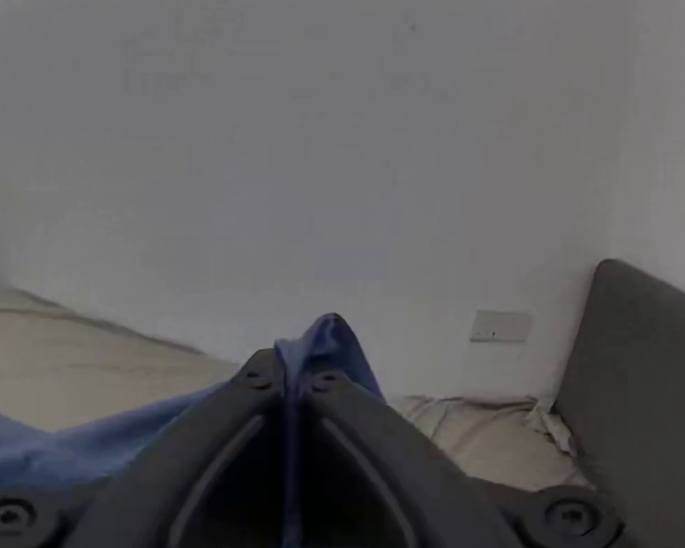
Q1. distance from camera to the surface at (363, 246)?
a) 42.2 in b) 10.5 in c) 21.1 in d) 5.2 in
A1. a

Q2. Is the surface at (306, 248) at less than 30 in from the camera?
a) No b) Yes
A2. a

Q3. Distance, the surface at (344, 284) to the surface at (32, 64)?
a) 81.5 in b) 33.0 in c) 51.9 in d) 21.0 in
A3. c

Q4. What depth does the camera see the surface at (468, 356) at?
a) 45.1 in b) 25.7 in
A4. a

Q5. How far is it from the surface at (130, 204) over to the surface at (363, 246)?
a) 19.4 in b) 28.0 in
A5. b

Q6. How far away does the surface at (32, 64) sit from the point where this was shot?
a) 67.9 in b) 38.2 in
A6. b

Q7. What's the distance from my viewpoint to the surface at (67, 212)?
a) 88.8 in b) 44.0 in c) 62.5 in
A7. b

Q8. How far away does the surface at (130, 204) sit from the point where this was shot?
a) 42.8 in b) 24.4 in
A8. a

